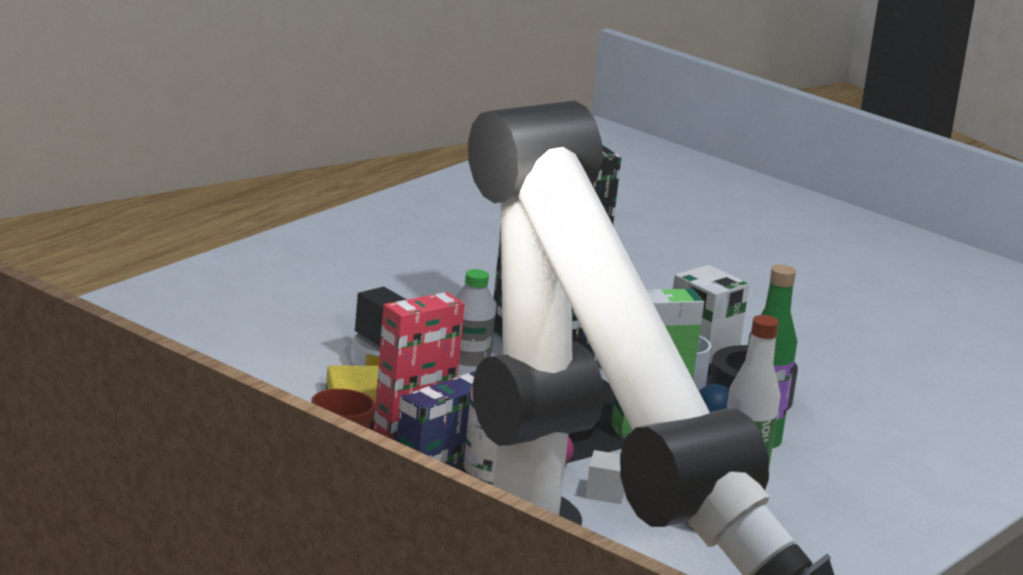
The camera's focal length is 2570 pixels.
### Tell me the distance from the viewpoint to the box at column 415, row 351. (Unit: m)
3.05 meters.

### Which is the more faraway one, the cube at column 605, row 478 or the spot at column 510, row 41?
The spot at column 510, row 41.

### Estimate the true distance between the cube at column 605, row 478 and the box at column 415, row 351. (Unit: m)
0.27 meters.

